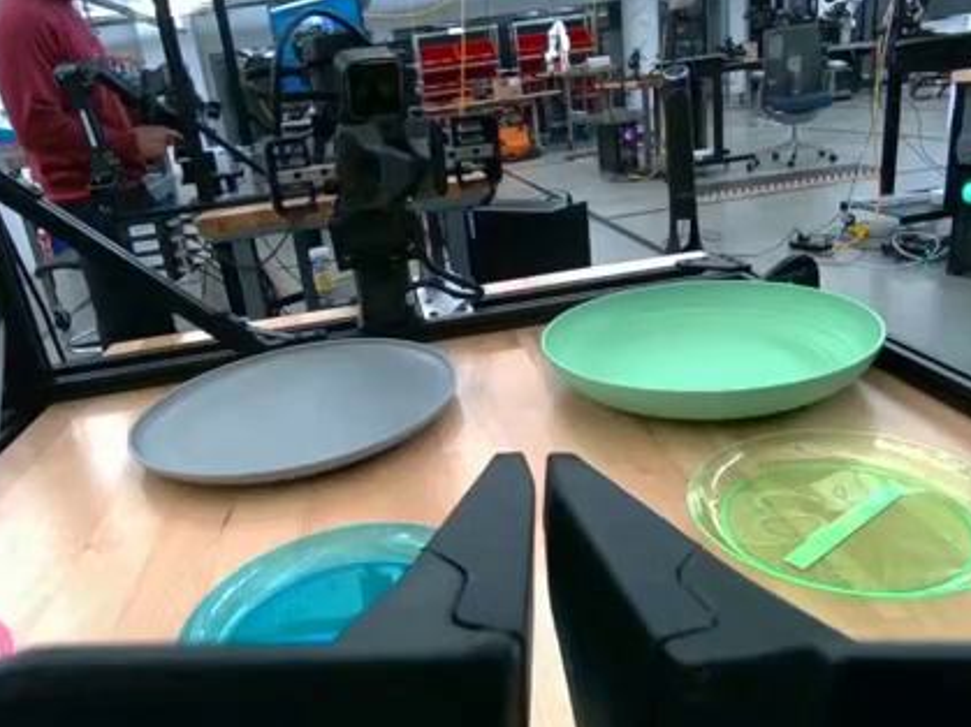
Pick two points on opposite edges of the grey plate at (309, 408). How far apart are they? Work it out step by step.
Actual span ~ 25.0 cm
Opposite edges: (134, 453), (453, 373)
Span in pixels = sqrt((453 - 134)**2 + (453 - 373)**2) = 329 px
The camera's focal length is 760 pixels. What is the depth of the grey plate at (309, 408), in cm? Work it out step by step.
Depth = focal length * actual span / span in pixels = 760 * 25.0 / 329 = 57.8 cm
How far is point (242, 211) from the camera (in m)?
1.908
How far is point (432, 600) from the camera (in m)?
0.065
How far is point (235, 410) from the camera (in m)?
0.627
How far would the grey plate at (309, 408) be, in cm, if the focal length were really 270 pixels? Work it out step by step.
Depth = focal length * actual span / span in pixels = 270 * 25.0 / 329 = 20.5 cm
